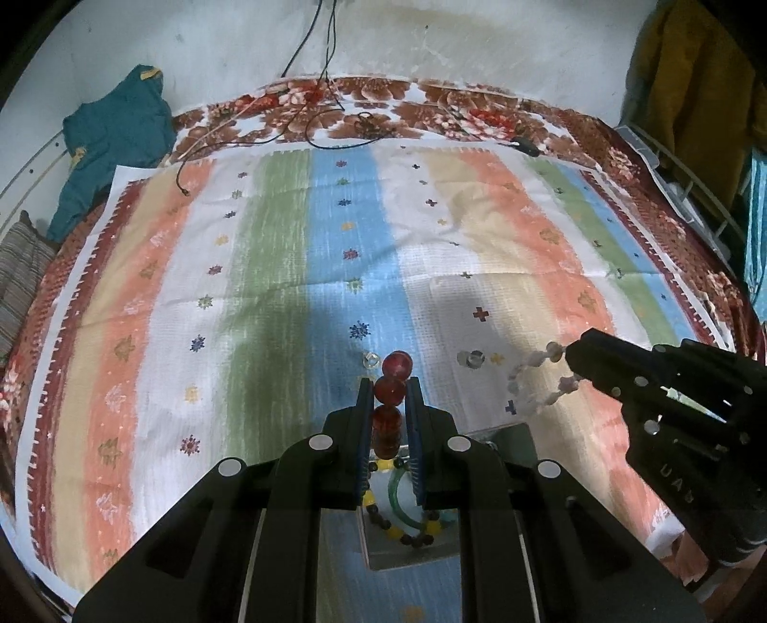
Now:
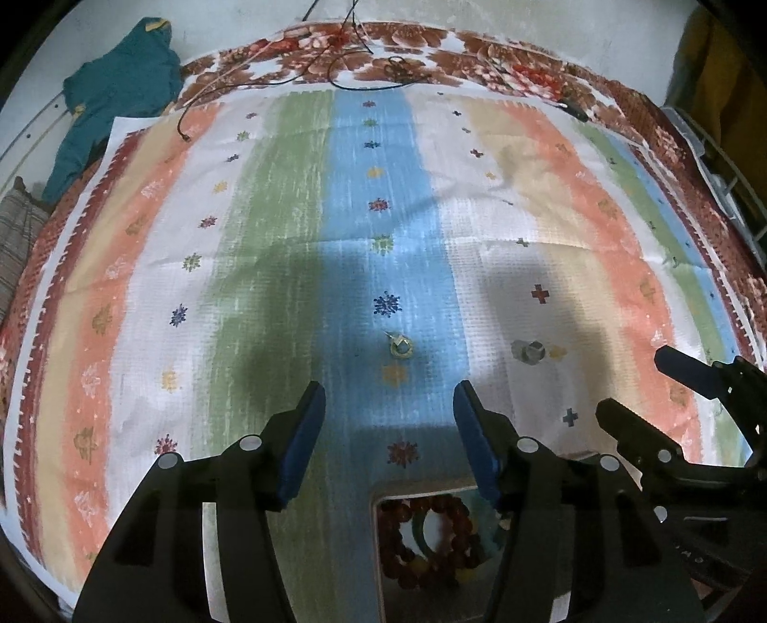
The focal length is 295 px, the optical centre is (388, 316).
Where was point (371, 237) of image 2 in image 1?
[346, 280]
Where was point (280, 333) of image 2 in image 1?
[280, 354]
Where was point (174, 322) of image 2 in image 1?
[194, 349]
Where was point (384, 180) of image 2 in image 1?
[354, 233]
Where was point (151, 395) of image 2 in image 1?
[174, 407]
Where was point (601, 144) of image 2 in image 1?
[551, 175]
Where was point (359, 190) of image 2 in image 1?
[335, 241]
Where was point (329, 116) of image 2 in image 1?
[308, 176]
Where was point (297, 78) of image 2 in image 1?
[279, 136]
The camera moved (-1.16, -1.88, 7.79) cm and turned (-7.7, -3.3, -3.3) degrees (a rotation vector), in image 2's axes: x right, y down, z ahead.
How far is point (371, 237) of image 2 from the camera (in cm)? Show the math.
Same point in image 1: (346, 280)
Lens distortion: small
Corrected for the turn = (346, 280) rotated by (7.7, 3.3, 3.3) degrees = (366, 237)
Shift in x = 366 − 371 = -5 px, too small to triangulate
Estimated depth ≈ 26.5 cm
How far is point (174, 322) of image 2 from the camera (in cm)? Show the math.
Same point in image 1: (194, 349)
Lens distortion: too large to triangulate
Estimated depth ≈ 21.2 cm
